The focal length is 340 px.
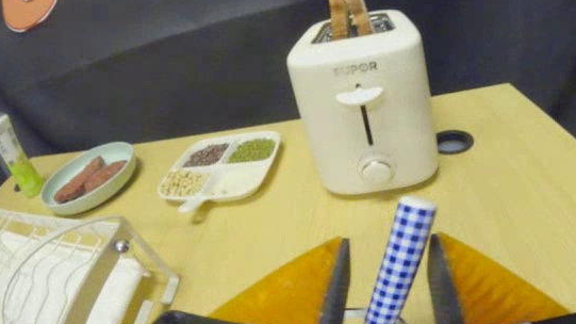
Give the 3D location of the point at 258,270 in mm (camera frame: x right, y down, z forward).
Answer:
(-33, 112, 298)

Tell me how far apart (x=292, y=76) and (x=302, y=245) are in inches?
6.82

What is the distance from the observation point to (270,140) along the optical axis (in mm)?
489

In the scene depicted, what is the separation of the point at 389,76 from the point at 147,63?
57.8cm

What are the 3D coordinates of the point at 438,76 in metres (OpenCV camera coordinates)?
(0.278, -0.183, 0.579)

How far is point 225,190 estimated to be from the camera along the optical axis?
41.3 centimetres

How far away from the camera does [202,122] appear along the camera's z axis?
0.71m

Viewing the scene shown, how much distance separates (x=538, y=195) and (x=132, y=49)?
0.75m

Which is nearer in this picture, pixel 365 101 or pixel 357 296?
pixel 357 296

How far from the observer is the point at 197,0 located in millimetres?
568

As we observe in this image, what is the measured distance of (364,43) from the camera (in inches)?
10.24

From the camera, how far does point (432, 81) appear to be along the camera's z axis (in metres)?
0.59

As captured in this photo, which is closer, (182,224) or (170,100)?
(182,224)

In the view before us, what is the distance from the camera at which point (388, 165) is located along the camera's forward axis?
0.29m

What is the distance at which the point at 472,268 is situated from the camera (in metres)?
0.11

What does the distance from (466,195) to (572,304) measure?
160 millimetres

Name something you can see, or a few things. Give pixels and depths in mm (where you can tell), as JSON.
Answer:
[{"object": "wooden table", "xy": [573, 226], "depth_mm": 201}, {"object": "blue-and-white checked handle", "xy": [394, 279], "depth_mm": 104}, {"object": "cream toaster", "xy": [366, 103], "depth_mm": 265}, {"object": "small tube", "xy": [10, 145]}, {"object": "white wire dish rack", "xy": [30, 279]}, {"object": "orange plate", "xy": [492, 290], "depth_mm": 91}]
